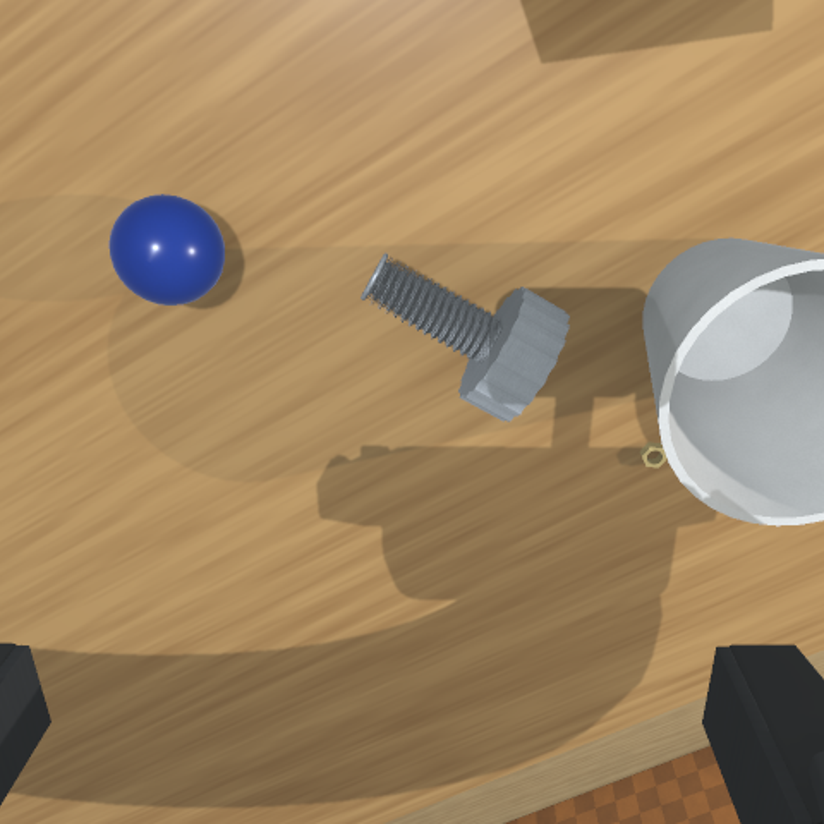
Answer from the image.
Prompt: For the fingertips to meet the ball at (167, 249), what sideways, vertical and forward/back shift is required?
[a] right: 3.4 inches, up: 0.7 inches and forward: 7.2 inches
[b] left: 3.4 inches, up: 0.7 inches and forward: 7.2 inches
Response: b

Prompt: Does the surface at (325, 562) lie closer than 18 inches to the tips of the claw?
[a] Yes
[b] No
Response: a

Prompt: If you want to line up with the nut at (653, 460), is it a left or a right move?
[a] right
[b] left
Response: a

